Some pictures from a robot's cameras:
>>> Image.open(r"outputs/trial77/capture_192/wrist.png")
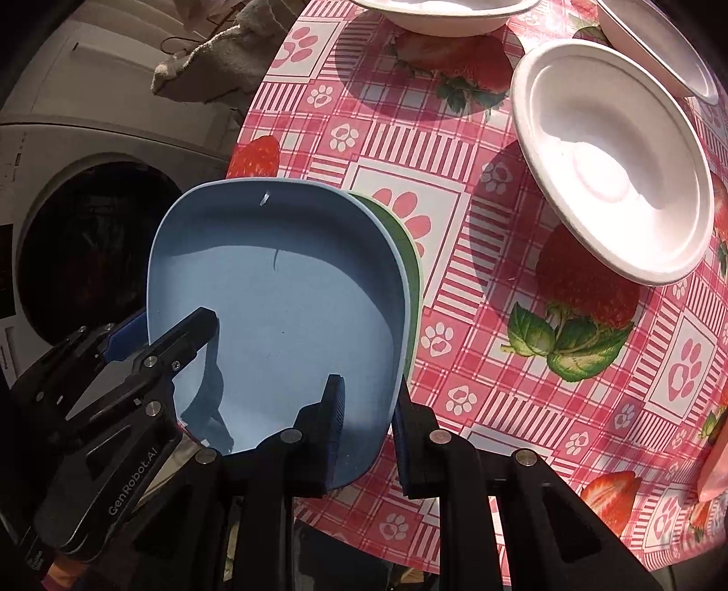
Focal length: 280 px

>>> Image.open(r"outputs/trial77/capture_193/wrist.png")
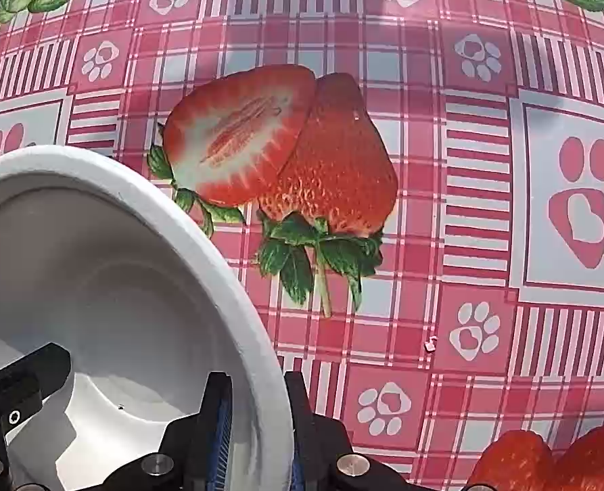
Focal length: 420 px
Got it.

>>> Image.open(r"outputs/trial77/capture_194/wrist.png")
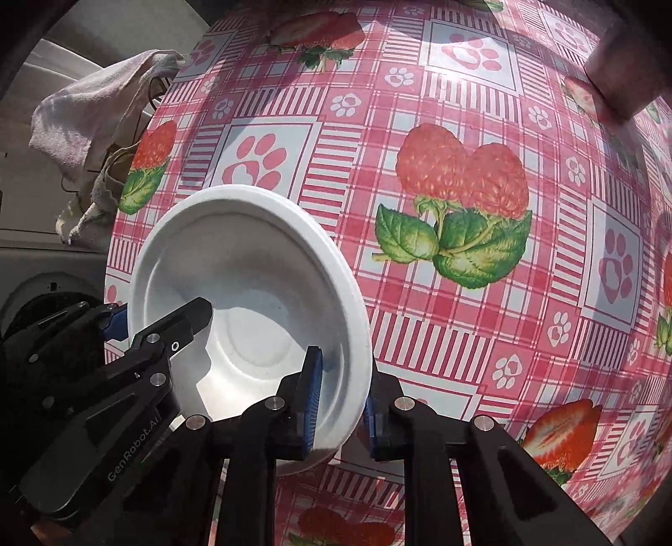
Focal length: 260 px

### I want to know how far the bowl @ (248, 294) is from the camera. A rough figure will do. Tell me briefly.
Maybe 5 in.

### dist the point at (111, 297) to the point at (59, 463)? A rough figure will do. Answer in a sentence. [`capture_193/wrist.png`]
That's roughly 3 in.

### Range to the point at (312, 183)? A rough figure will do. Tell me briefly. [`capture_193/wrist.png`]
Looks like 5 in.

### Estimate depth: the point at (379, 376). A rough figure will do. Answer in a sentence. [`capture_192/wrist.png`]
It's about 5 in away.

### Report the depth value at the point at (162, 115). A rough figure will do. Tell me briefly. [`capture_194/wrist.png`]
Looks like 6 in.

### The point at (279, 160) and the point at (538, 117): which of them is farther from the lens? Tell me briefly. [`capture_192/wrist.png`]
The point at (279, 160), by depth.

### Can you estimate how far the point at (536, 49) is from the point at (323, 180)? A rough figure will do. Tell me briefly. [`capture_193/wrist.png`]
Approximately 4 in.

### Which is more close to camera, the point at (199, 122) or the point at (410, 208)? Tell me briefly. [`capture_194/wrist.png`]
The point at (410, 208), it seems.

